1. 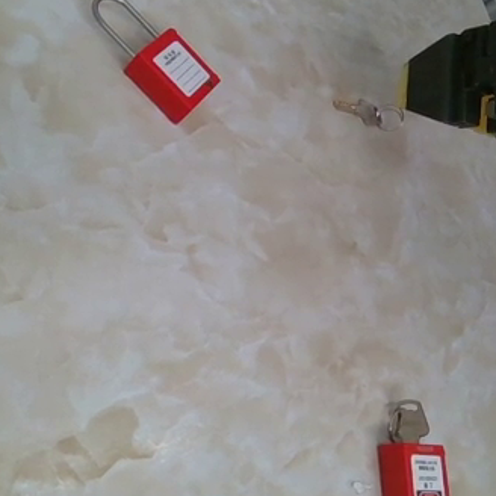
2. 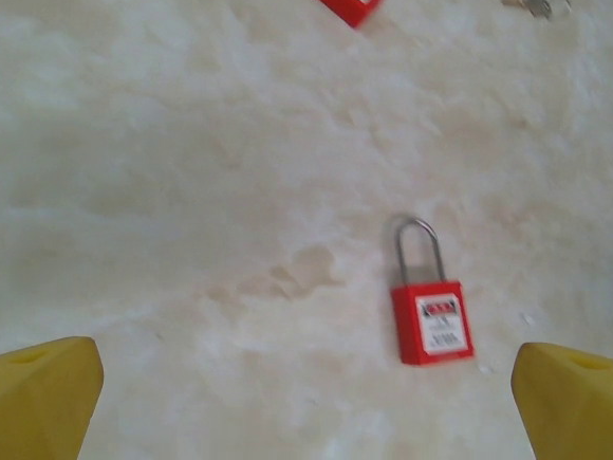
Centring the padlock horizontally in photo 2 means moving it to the left.
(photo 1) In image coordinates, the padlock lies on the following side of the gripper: left.
